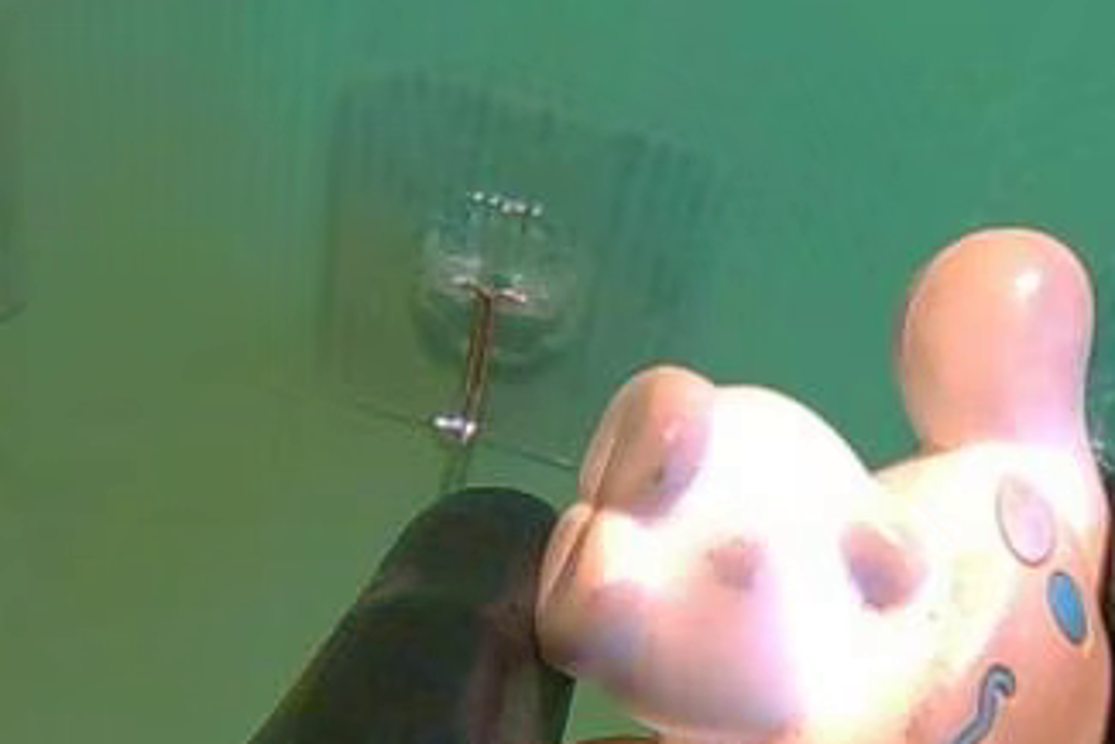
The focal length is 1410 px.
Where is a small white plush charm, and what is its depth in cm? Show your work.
Location: (859, 653)
Edge pixels: (540, 603), (1096, 603)
Span in the image = 1096 - 540 = 556 px
Physical span ~ 3.4 cm
Depth = focal length * physical span / span in the image = 1410 * 3.4 / 556 = 8.6 cm
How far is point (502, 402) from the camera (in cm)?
22.2
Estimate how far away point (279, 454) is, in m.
0.23
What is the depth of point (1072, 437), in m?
0.09
